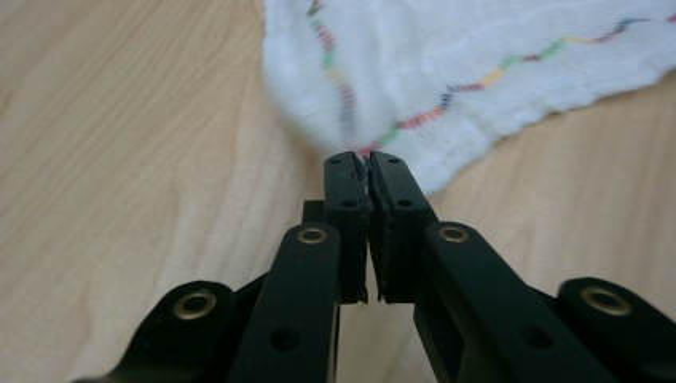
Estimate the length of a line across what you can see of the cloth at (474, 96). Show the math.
Actual size ≈ 14.5 cm
Opposite edges: (271, 96), (600, 96)
Apparent size = 600 - 271 = 329 px
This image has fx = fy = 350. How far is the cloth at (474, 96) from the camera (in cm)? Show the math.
Distance = focal length * actual size / apparent size = 350 * 14.5 / 329 = 15.4 cm
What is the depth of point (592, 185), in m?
0.14
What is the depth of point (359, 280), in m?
0.09
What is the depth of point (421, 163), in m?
0.13
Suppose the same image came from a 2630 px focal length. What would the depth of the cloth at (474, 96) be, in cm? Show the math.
Distance = focal length * actual size / apparent size = 2630 * 14.5 / 329 = 115.9 cm
